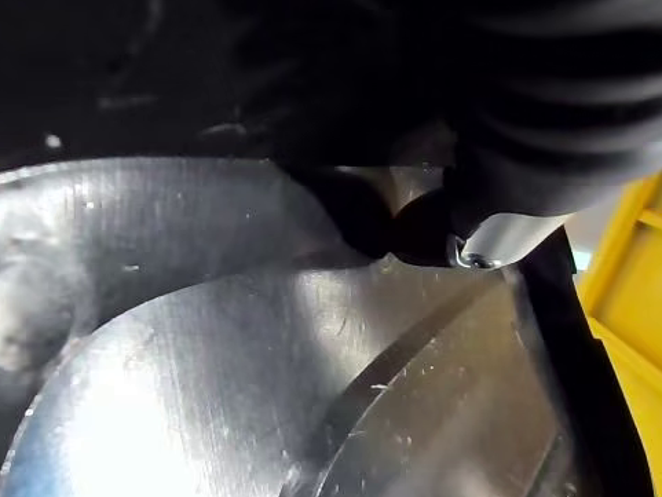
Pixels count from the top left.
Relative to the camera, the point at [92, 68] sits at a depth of 6.2 centimetres.
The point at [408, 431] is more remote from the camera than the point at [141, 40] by 5.5 centimetres.
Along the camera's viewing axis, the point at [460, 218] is 7.7 centimetres out.
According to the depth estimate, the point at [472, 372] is 13.1 centimetres from the camera.
